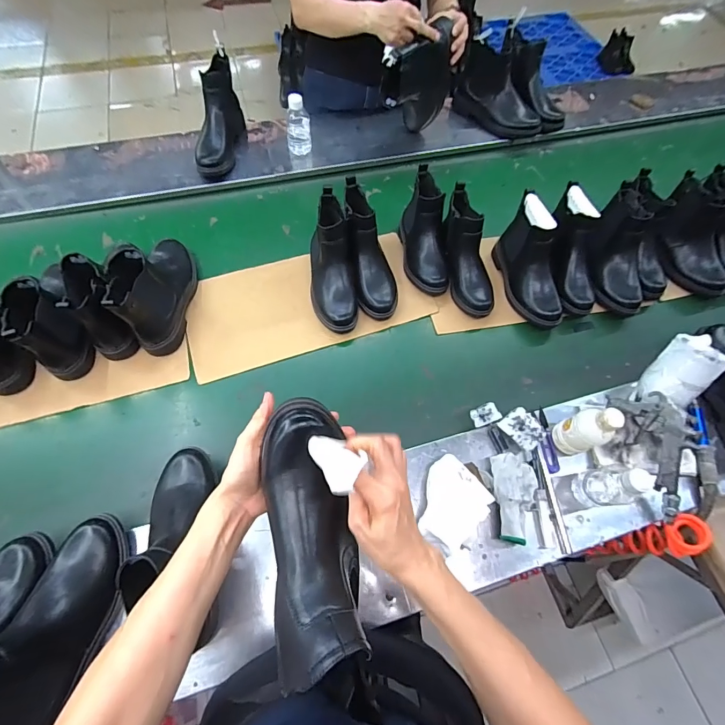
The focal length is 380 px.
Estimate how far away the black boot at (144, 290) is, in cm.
74.0
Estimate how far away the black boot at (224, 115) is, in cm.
93.8
